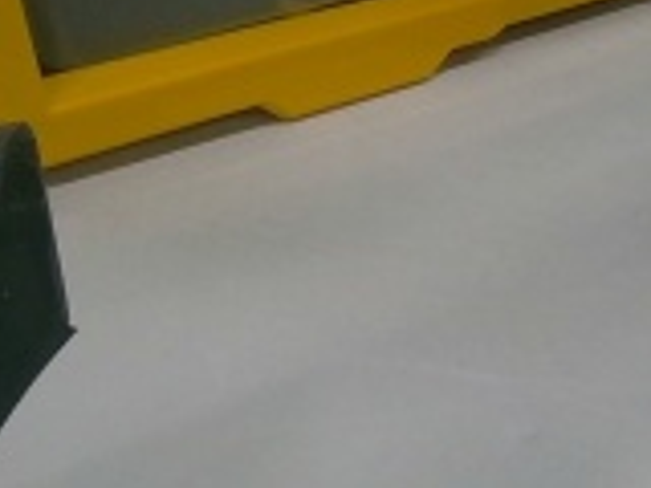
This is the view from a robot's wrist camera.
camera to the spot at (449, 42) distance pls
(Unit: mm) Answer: Its depth is about 267mm.
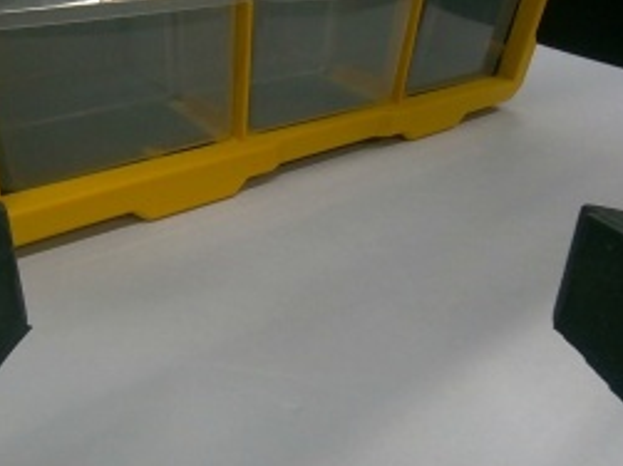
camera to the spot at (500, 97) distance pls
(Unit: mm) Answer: Its depth is about 410mm.
